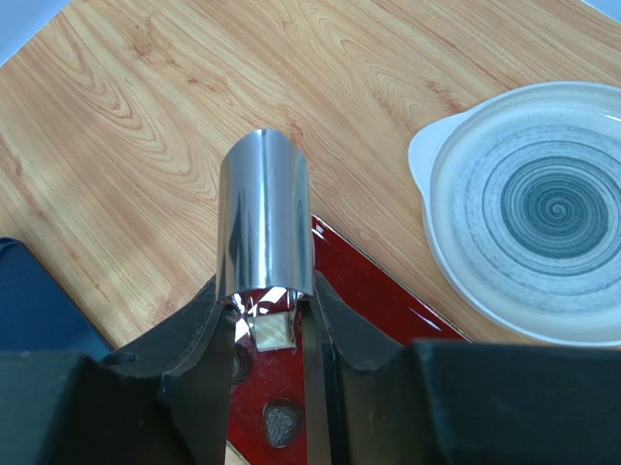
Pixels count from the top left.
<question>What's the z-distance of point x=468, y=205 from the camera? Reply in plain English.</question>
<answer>About 322 millimeters.</answer>
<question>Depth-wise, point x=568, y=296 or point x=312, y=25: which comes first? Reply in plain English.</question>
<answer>The closer one is point x=568, y=296.</answer>
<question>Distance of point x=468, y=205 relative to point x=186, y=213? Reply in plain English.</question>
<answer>I'd say 224 millimeters.</answer>
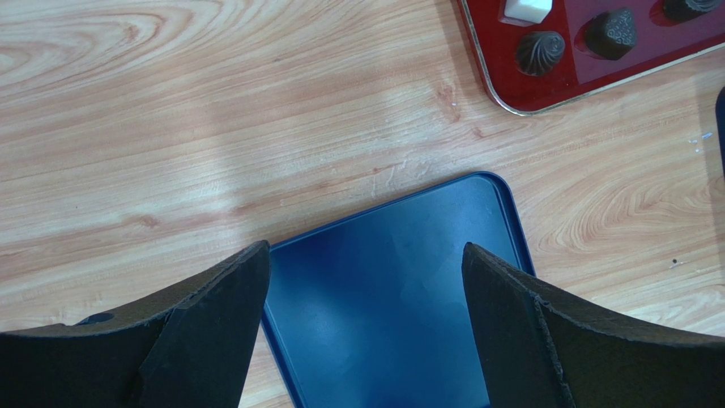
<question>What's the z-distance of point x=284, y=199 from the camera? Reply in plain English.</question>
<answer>About 242 millimeters.</answer>
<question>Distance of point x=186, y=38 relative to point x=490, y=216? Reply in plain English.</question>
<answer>I'd say 231 millimeters.</answer>
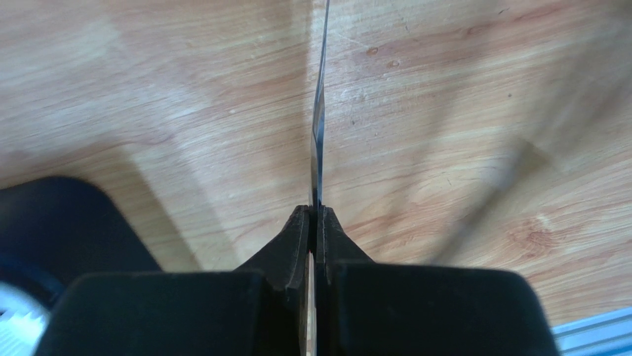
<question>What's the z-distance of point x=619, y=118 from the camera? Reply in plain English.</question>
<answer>About 171 millimeters.</answer>
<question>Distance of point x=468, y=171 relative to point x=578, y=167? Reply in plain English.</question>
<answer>I'd say 69 millimeters.</answer>
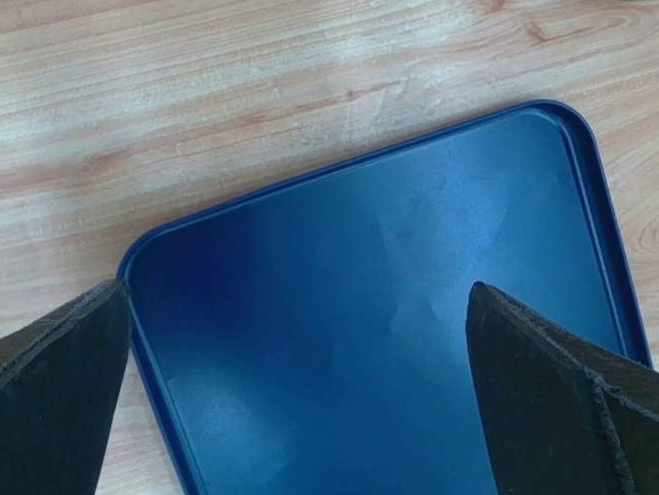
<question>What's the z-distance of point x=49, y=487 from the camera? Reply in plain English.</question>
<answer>About 102 millimeters.</answer>
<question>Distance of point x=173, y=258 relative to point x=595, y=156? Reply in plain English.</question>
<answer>I'd say 164 millimeters.</answer>
